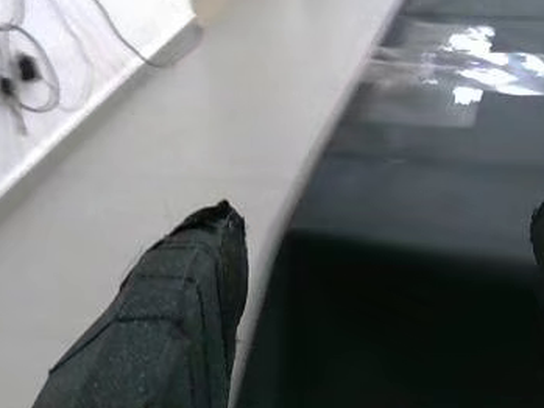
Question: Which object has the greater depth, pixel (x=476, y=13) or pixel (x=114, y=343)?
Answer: pixel (x=476, y=13)

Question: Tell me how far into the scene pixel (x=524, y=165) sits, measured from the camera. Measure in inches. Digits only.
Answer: 10.4

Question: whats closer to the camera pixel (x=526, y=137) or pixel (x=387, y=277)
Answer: pixel (x=387, y=277)

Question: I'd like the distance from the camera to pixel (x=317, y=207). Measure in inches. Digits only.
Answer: 10.2

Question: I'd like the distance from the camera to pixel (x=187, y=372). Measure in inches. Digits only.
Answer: 2.9

